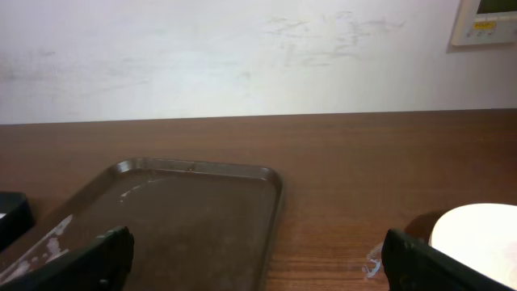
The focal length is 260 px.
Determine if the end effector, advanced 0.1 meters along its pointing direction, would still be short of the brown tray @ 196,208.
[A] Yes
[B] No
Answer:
[A]
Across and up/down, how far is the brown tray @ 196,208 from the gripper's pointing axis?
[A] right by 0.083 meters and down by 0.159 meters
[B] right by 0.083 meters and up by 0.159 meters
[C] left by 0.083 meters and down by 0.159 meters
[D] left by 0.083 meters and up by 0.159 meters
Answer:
[C]
